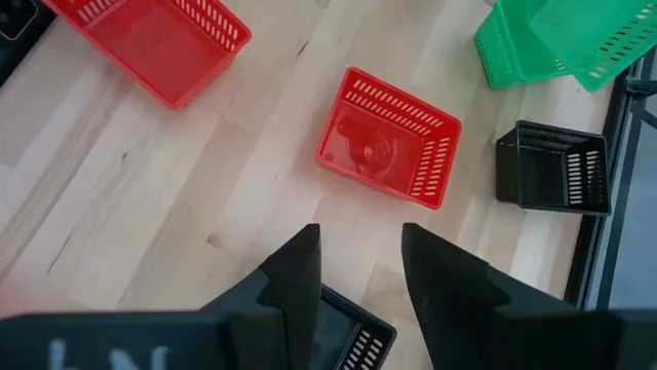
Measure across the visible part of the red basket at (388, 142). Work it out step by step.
Actual size ≈ 15.1 cm
Edge pixels: (332, 113), (451, 163)
Size in the image = √((451 - 332)² + (163 - 113)²) = 129 px
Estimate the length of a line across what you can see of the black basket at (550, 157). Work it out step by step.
Actual size ≈ 15.8 cm
Edge pixels: (496, 161), (607, 173)
Size in the image = √((607 - 496)² + (173 - 161)²) = 112 px
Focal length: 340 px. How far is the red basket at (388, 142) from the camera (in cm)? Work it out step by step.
Distance from the camera = focal length · actual size / size in the image = 340 · 15.1 / 129 = 39.8 cm
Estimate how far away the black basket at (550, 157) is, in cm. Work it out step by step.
Distance from the camera = focal length · actual size / size in the image = 340 · 15.8 / 112 = 48.0 cm
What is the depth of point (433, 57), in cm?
45.8
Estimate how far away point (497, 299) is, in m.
0.060
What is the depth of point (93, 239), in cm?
32.0
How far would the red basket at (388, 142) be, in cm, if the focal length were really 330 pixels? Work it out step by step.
Distance from the camera = focal length · actual size / size in the image = 330 · 15.1 / 129 = 38.6 cm
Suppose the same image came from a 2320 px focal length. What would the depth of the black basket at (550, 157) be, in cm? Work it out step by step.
Distance from the camera = focal length · actual size / size in the image = 2320 · 15.8 / 112 = 327.3 cm
